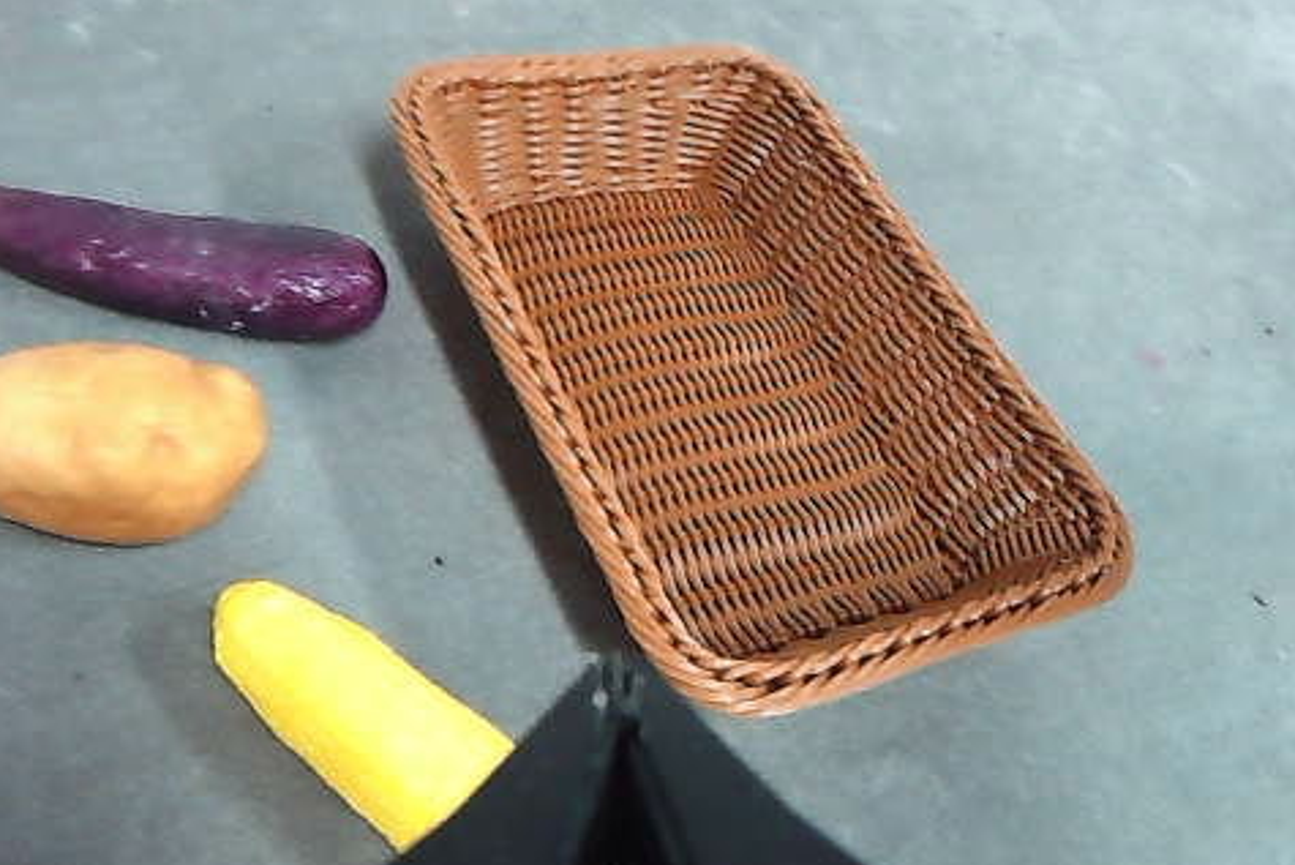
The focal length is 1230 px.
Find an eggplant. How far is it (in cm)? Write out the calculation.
Position in the image: (164, 266)
Edge pixels: (124, 312), (140, 207)
Size in the image = sqrt((140 - 124)^2 + (312 - 207)^2) = 106 px
True size ≈ 3.8 cm
Distance = focal length * true size / size in the image = 1230 * 3.8 / 106 = 44.1 cm
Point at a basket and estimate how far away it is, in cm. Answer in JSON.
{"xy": [740, 391], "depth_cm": 51.0}
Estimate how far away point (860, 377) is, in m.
0.522
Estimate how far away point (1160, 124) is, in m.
0.744
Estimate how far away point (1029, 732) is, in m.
0.454
